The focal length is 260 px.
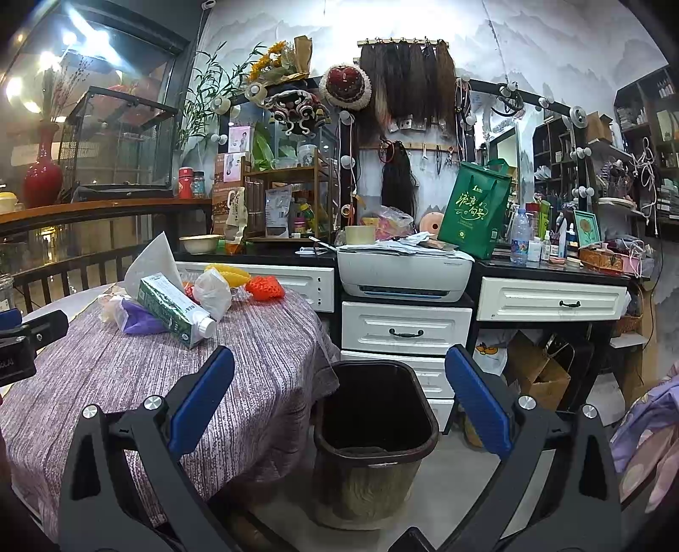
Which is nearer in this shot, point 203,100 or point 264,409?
point 264,409

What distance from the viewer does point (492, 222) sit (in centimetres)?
74.0

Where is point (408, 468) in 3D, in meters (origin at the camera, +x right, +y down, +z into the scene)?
(0.111, 0.318, 0.333)

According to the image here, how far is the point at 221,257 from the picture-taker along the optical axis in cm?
91.4

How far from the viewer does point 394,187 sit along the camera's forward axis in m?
1.054

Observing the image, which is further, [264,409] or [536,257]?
[536,257]

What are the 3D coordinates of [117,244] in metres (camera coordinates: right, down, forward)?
(-1.370, -0.187, 1.157)

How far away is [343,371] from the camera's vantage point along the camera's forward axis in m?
0.587

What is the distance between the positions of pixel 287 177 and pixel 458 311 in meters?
0.842

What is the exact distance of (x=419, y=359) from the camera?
2.666ft

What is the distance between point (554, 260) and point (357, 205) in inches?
34.78

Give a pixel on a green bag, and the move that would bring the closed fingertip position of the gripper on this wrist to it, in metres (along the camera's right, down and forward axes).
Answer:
[475,212], offset (0.447, -0.243, 0.637)

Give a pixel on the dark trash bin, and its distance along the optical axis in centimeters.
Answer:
(374, 429), 62.1 centimeters

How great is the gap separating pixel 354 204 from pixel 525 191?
0.859m

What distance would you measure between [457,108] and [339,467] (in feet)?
4.198

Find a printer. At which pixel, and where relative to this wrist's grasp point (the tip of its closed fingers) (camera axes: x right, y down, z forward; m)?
[405,272], offset (0.187, -0.045, 0.608)

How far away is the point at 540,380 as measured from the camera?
2.617 ft

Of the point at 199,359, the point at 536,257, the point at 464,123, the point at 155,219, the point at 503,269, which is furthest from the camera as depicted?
the point at 155,219

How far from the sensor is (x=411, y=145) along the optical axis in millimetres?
1046

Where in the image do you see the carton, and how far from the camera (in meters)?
(174,308), 0.294 meters

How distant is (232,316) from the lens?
17.00 inches
